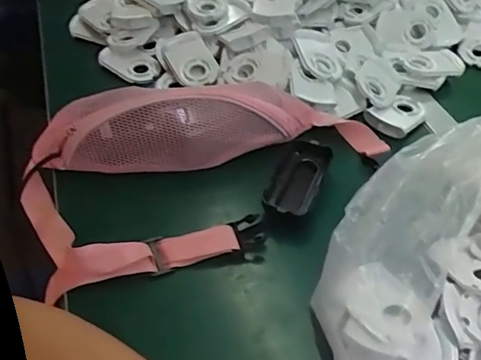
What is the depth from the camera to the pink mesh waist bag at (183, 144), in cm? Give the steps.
Edges: (30, 222), (369, 127)
Real span parallel to the image plane ≈ 36.9 cm
Span in pixels = √((369 - 30)² + (222 - 127)²) = 352 px
Focal length ≈ 510 px
Distance = focal length × real span / span in pixels = 510 × 36.9 / 352 = 53.5 cm
